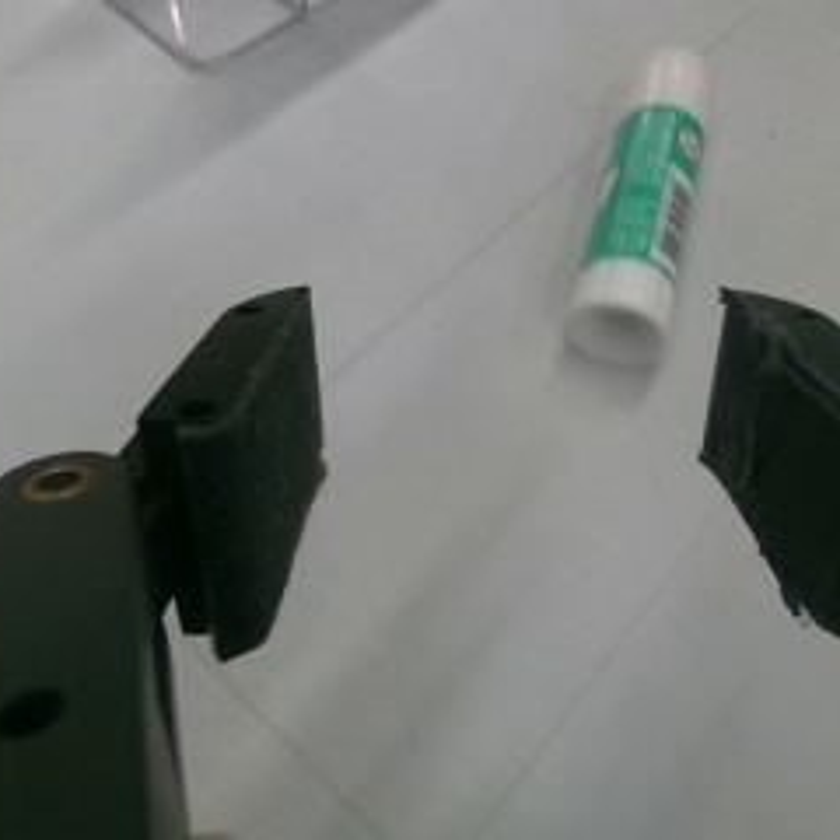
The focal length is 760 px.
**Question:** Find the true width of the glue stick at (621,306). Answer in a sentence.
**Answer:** A gripper closing on the glue stick at (621,306) needs an opening of about 2.3 cm.

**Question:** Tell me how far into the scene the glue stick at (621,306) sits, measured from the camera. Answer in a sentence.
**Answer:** Relative to the camera, the glue stick at (621,306) sits at a depth of 17.9 cm.

